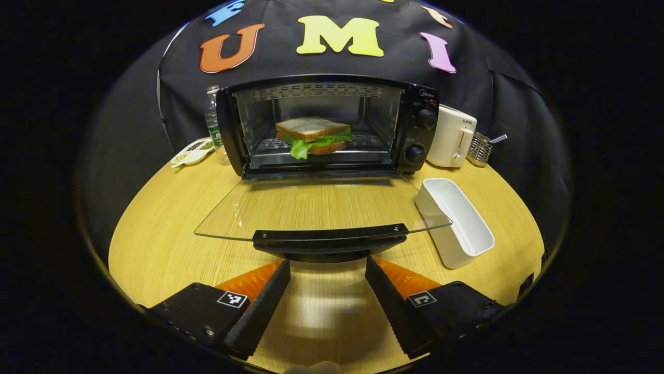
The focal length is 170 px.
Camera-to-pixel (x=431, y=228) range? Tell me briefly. 179 mm or so.
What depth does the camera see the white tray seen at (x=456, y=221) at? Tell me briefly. Around 203 mm.
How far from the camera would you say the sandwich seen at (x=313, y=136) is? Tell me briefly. Somewhere near 245 mm.
